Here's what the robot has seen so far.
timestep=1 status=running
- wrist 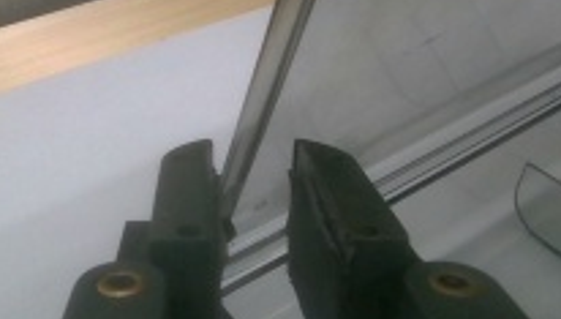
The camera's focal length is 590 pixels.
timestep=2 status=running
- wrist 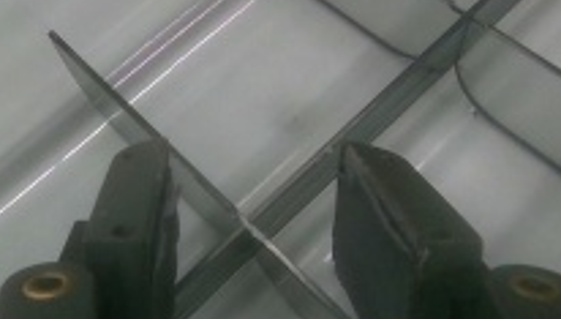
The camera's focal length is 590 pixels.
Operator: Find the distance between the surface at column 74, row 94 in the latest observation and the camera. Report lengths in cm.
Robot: 13.9 centimeters or so.
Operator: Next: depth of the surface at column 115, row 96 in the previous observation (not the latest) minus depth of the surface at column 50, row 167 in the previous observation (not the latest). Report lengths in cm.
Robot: It's 3.8 centimeters deeper.
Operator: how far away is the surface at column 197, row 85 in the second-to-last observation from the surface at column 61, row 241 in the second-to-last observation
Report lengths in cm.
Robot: Looks like 10.3 centimeters.
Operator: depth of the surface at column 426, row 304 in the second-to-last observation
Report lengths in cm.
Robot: About 6.7 centimeters from the camera.
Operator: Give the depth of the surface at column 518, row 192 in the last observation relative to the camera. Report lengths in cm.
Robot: Its depth is about 12.9 centimeters.
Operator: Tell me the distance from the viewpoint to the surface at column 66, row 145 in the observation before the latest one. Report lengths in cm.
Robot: Maybe 23.0 centimeters.
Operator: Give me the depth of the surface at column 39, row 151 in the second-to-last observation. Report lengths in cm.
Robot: I'd say 22.7 centimeters.
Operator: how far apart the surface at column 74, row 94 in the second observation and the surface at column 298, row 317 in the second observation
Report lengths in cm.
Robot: About 7.4 centimeters.
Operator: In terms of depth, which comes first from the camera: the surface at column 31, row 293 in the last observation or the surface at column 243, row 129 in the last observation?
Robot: The surface at column 31, row 293 in the last observation, I think.
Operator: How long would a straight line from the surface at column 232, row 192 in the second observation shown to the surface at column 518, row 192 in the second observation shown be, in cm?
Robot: My estimate is 5.9 centimeters.
